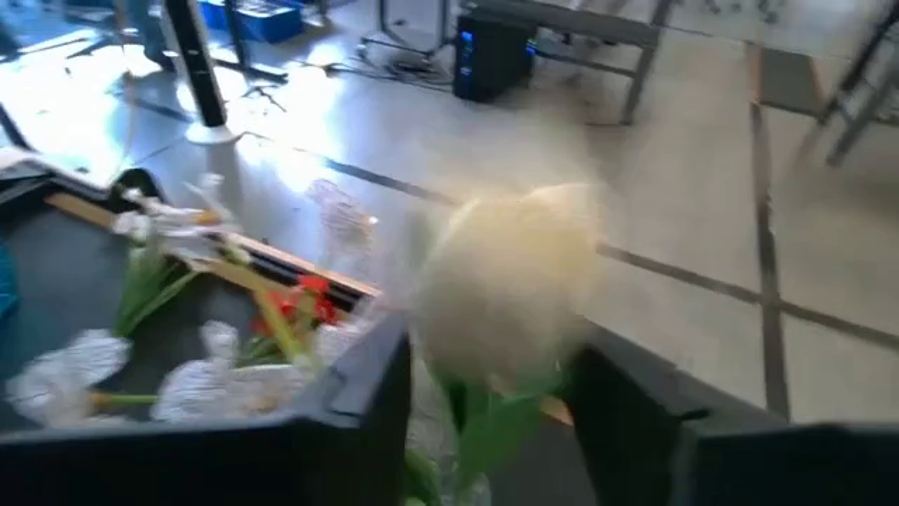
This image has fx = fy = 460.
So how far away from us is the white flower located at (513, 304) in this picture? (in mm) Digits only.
84

